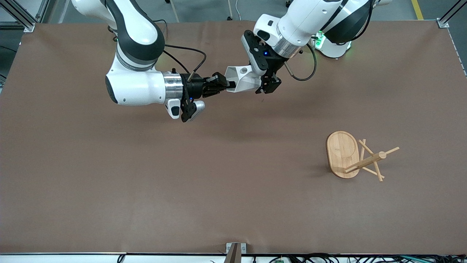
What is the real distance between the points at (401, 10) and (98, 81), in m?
2.925
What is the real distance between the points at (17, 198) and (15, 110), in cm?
46.0
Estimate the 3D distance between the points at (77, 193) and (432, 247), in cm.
150.2
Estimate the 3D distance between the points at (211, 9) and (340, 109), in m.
1.937
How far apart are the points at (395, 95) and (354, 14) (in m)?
0.854
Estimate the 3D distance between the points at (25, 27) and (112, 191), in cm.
115.7
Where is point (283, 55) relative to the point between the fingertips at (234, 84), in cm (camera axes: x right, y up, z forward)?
12.4, 3.9, -17.0
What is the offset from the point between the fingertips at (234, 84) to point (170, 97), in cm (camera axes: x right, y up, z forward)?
-17.0, -6.3, -13.6
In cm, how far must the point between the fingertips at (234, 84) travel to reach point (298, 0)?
32.5
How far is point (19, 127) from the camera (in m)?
1.174
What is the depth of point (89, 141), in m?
1.145
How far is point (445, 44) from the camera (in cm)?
131.3
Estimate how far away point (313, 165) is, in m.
1.081
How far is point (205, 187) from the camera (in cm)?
105.6
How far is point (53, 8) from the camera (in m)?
2.558
